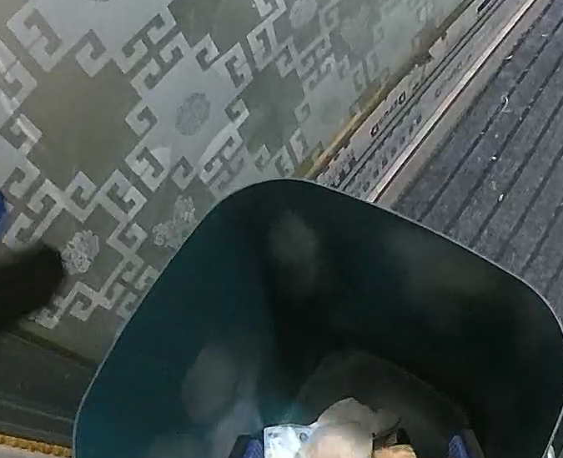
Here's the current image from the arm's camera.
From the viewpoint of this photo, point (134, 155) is 11.9 in away.
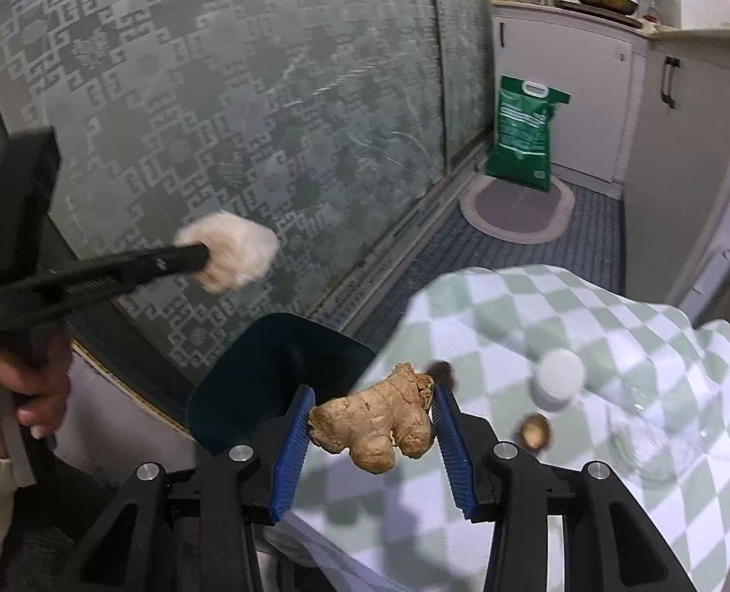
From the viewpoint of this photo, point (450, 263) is 34.3 in away.
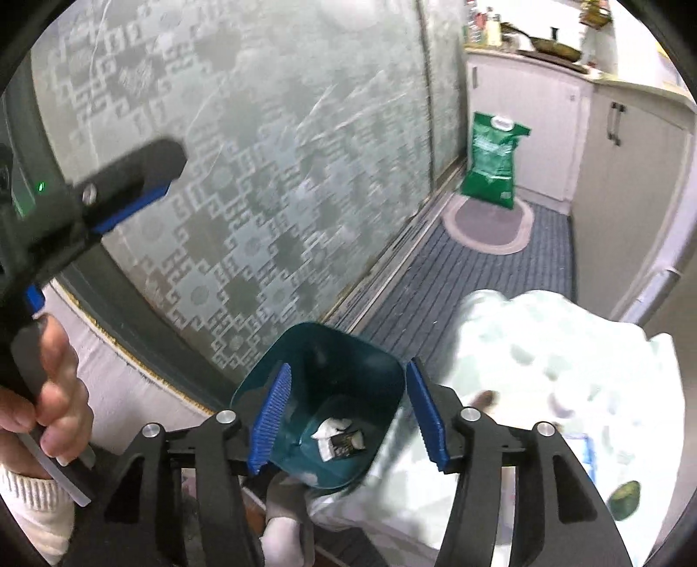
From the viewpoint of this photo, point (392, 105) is 20.3 in away.
